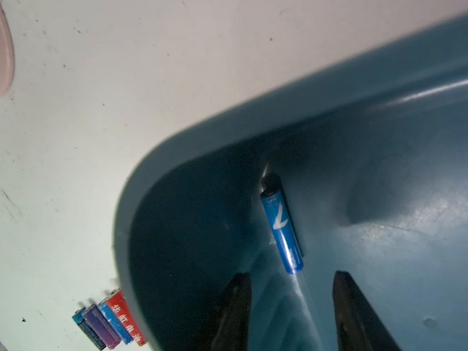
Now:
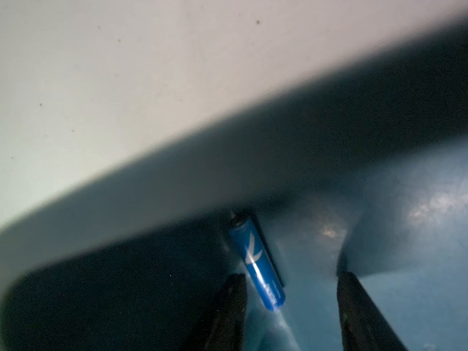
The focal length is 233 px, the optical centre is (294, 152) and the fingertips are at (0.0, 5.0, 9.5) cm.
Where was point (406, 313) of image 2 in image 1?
[410, 286]
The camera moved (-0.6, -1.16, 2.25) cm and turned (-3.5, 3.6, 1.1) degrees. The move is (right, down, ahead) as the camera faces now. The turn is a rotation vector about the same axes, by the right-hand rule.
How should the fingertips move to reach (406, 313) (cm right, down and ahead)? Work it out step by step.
Match in image 1: (410, 286)
Lens distortion: small
Without the rotation = (410, 286) rotated by (3.5, -3.6, -1.1) degrees = (391, 262)
Disparity in y = 262 - 313 = -51 px
Pixels from centre = 262 - 152 = 110 px
Depth = (focal length * move down - pixels from centre * move ahead) / disparity = (233 * (-1.16) - 110 * 2.25) / (-51) = (-270.28 - 247.5) / (-51) = -517.78 / (-51) = 10.2 cm
Right of the camera ≈ 4.9 cm
Down from the camera ≈ 6.7 cm
From the fingertips = (right, down, depth) - fingertips = (4.9, 6.7, 10.2) - (0.0, 5.0, 9.5) = (4.9, 1.7, 0.7) cm
Between the fingers? maybe
